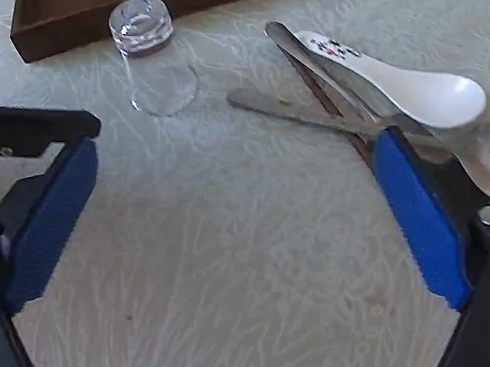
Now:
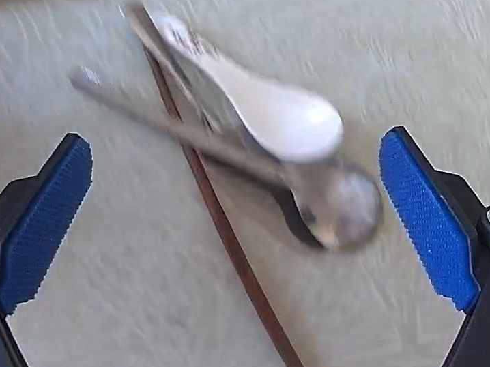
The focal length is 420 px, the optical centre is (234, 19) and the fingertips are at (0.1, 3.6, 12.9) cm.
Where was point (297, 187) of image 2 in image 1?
[460, 156]
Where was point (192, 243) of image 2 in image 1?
[376, 224]
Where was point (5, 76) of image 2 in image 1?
[156, 106]
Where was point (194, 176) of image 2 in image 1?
[365, 163]
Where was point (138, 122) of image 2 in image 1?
[302, 125]
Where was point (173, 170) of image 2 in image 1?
[345, 161]
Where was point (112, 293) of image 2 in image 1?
[308, 286]
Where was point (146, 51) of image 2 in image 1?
[294, 63]
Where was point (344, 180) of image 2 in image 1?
out of view
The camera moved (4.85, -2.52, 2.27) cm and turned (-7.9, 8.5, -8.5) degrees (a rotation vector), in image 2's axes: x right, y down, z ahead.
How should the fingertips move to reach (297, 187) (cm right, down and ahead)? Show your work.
In image 1: (460, 156)
Lens distortion: too large to triangulate
Depth: about 20.5 cm
Right of the camera: about 3.3 cm
Down from the camera: about 8.8 cm
From the fingertips = (right, down, depth) - fingertips = (3.3, 8.8, 20.5) - (0.1, 3.6, 12.9) = (3.2, 5.2, 7.6) cm
Between the fingers? no
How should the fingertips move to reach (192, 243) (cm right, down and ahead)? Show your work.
In image 1: (376, 224)
Lens distortion: too large to triangulate
Depth: about 18.1 cm
Right of the camera: about -2.1 cm
Down from the camera: about 10.8 cm
From the fingertips = (right, down, depth) - fingertips = (-2.1, 10.8, 18.1) - (0.1, 3.6, 12.9) = (-2.2, 7.2, 5.2) cm
Between the fingers? no
